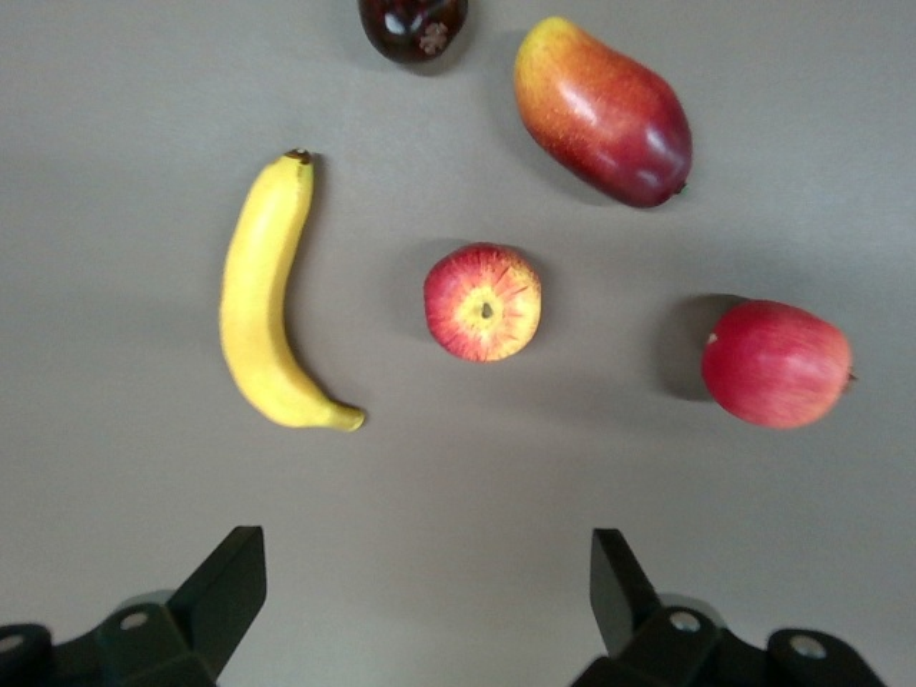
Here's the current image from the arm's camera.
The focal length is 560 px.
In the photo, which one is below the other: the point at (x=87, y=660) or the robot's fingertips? the point at (x=87, y=660)
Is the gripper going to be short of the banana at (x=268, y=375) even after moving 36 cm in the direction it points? nope
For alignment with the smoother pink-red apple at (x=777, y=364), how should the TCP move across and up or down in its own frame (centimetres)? 18.6 cm to the right; 4.1 cm up
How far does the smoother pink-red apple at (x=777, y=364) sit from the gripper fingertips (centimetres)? about 24.1 cm
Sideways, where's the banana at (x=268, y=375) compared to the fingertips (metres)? 0.121 m to the left
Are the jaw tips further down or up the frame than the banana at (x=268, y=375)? down
